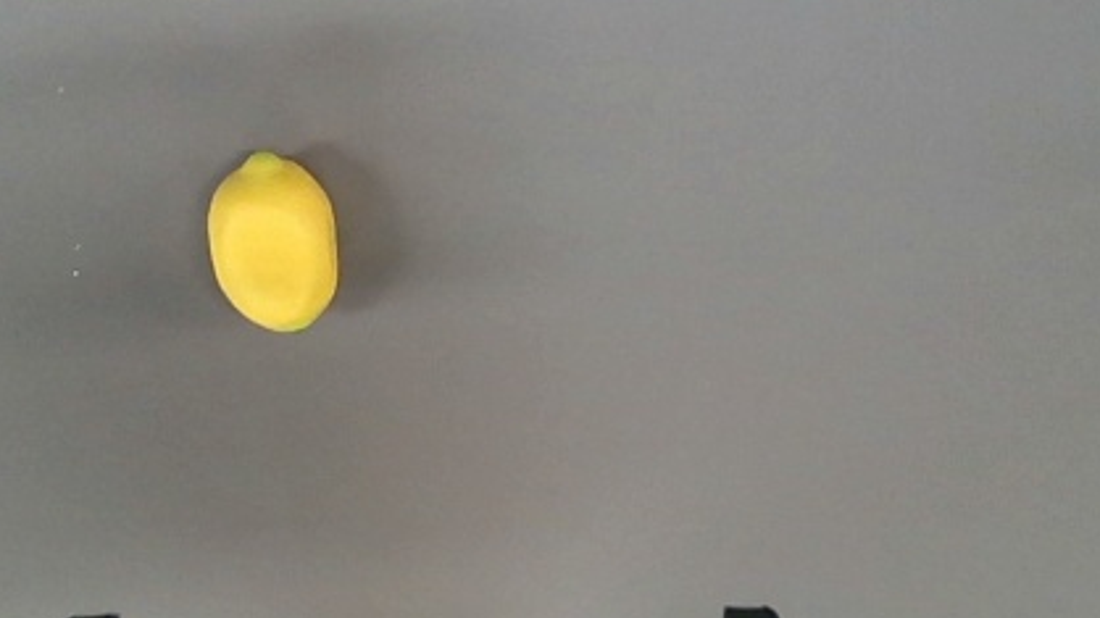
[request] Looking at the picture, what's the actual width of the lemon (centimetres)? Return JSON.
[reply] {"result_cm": 6.0}
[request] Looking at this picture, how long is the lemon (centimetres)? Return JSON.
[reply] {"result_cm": 8.6}
